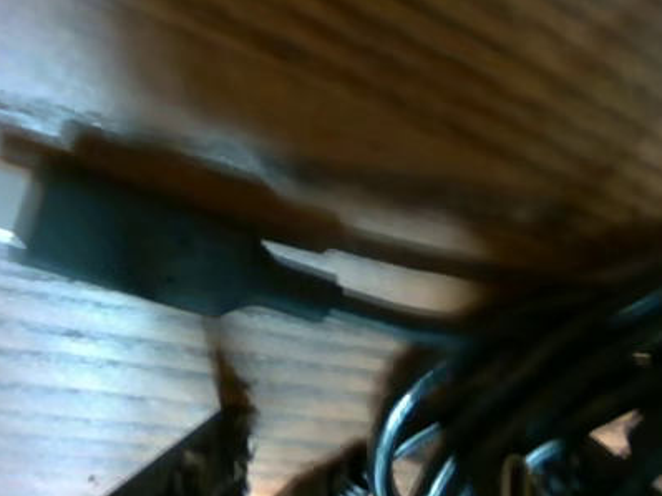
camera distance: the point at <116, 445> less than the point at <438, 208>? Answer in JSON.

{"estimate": false}

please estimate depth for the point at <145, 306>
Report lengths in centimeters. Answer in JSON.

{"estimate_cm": 8.1}

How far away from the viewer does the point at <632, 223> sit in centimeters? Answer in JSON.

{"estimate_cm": 7.2}

